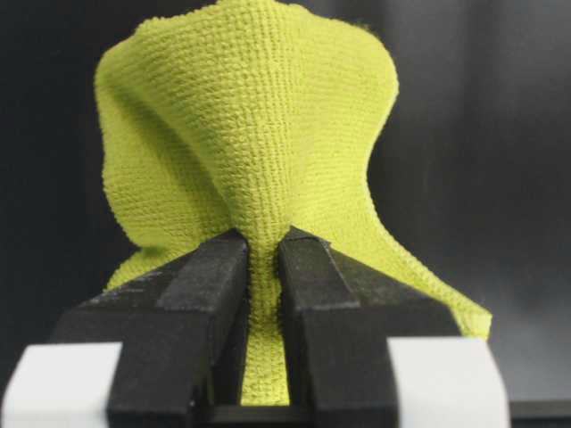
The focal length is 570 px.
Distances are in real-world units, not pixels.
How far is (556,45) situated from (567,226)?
0.102 meters

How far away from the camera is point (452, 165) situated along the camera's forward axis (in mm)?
321

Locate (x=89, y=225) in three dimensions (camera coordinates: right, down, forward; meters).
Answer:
(-0.110, 0.009, 0.336)

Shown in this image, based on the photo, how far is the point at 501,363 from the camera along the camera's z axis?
33.4 cm

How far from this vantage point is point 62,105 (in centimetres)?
33.3

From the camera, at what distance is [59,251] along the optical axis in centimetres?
33.7

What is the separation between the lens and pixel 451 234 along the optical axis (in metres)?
0.324

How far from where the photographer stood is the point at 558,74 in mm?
313

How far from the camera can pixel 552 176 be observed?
319mm

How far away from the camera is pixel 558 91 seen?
0.314 meters

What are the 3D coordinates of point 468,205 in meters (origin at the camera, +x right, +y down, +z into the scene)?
(0.110, -0.003, 0.323)

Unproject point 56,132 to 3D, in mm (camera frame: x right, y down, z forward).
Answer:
(-129, -46, 335)

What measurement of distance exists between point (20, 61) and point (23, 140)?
0.148 feet

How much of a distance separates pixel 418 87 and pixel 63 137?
8.19 inches

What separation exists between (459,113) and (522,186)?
55 mm

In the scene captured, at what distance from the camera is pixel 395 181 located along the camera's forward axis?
323mm

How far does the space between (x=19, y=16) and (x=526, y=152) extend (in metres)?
0.296

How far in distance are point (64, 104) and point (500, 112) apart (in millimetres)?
251
